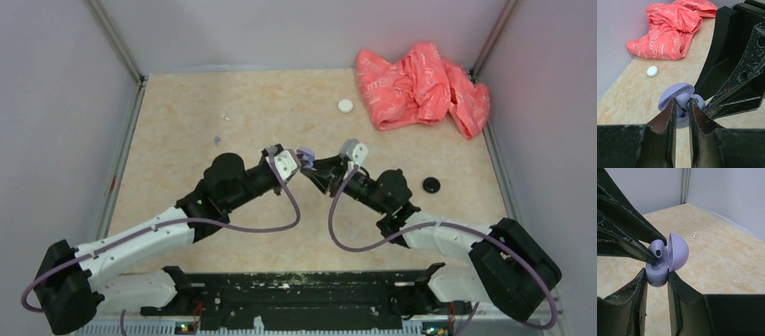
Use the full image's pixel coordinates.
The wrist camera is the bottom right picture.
I need the length of the lid @ x=677, y=251. 32 millimetres
How far is the tiny white earbud @ x=693, y=234 from where the picture was taken? 564 millimetres
What's the length of the vector from the tiny white earbud @ x=693, y=234 to the lid @ x=677, y=251? 467 millimetres
Teleop here, how wide is the lid @ x=677, y=251 so I can set the jaws? 19 millimetres
From where this photo was taken, how far away is the lid @ x=677, y=251? 117 millimetres
